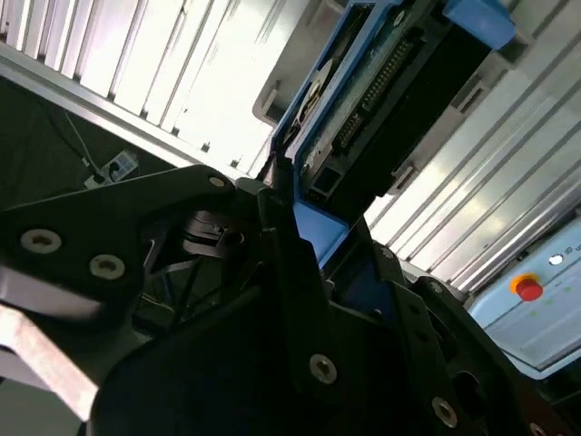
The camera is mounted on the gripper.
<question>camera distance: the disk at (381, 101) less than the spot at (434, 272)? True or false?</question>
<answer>true</answer>
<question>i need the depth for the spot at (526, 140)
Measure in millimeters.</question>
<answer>Approximately 425 mm.</answer>
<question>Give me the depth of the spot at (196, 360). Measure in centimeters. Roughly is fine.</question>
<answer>That's 6 cm.</answer>
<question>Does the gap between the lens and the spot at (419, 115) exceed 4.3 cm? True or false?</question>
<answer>true</answer>
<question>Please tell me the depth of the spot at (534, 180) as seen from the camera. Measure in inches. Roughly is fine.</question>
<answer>18 in or so.</answer>
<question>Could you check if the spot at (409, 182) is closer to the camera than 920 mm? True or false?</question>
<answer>true</answer>
